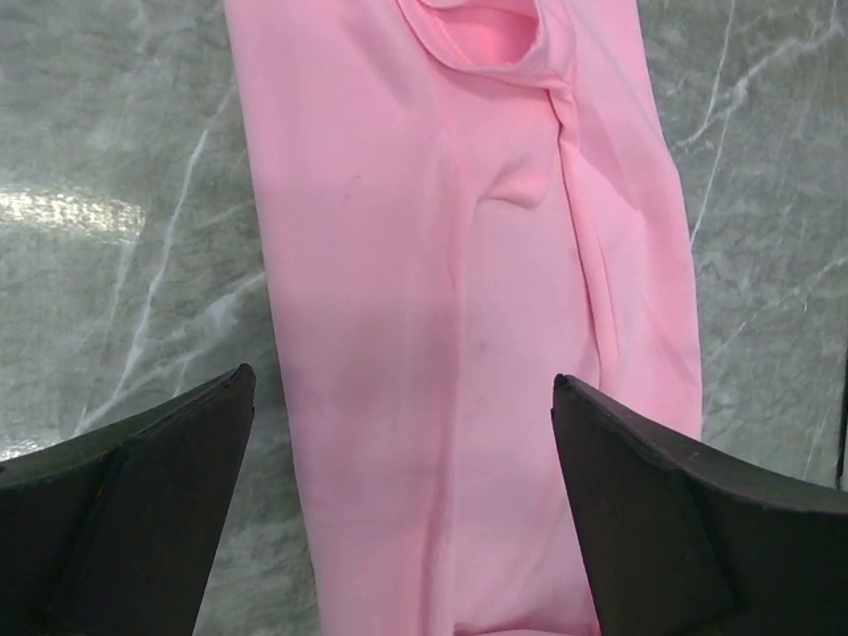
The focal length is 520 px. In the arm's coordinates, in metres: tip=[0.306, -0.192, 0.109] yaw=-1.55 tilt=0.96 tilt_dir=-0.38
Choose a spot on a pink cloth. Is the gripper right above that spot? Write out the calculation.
Pink cloth: at (472, 221)
Where the gripper would land: (305, 355)
Offset right in the picture: about 0.085 m
Offset up in the picture: about 0.066 m
Picture right, in the arm's axes = (cos(yaw), sin(yaw)) = (cos(-1.55), sin(-1.55)) = (0.021, -1.000)
Picture up, in the arm's axes = (-sin(yaw), cos(yaw)) = (1.000, 0.021)
Move = offset right * picture right + offset up * picture up = 0.085 * (0.021, -1.000) + 0.066 * (1.000, 0.021) = (0.068, -0.084) m
Goal = tip + move = (0.306, -0.192) + (0.068, -0.084) = (0.374, -0.276) m
Length of the move = sqrt(0.068^2 + (-0.084)^2) = 0.108 m
Lined up (within 0.02 m)? 0.108 >= 0.02, so no
